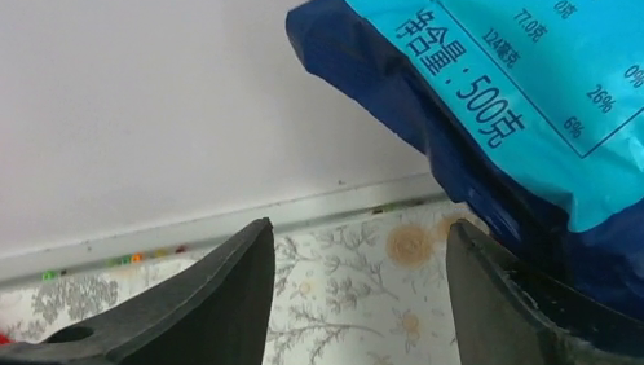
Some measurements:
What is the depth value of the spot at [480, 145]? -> roughly 11.4 cm
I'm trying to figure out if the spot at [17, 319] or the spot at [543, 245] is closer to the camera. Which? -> the spot at [543, 245]
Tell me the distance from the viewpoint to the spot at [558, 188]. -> roughly 10.5 cm
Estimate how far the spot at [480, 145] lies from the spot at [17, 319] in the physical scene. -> roughly 52.8 cm
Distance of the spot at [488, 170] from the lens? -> roughly 11.7 cm
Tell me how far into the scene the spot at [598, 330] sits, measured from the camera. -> roughly 7.3 cm
